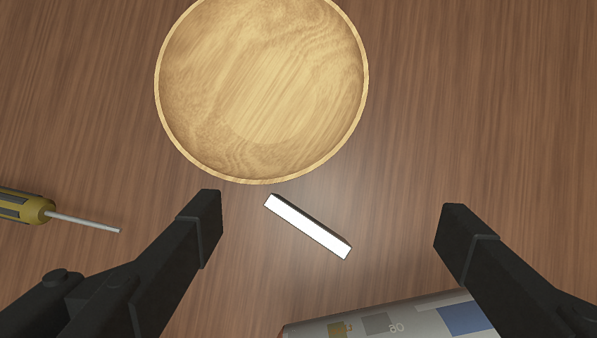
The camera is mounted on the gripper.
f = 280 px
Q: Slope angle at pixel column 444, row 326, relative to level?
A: 56 deg
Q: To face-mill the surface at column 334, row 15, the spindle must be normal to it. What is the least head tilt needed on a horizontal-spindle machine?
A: 8 deg
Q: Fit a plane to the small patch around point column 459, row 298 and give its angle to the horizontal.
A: 79 deg
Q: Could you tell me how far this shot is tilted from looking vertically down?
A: 7 deg
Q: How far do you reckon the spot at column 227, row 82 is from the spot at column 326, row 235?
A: 13.1 cm
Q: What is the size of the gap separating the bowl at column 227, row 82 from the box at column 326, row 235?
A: 0.5 cm
